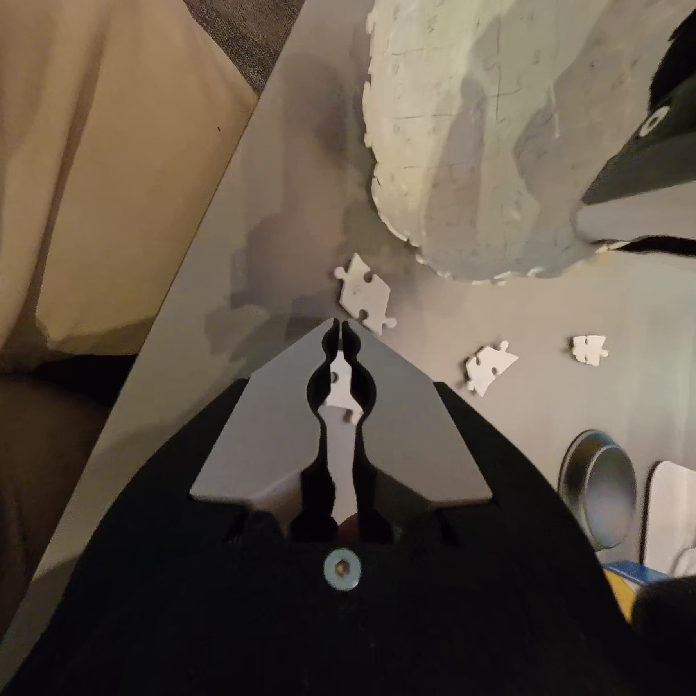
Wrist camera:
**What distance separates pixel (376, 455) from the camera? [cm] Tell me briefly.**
Roughly 7.2 cm from the viewpoint.

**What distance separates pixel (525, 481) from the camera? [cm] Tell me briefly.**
Roughly 6.8 cm from the viewpoint.

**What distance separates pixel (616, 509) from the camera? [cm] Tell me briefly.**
Roughly 23.5 cm from the viewpoint.

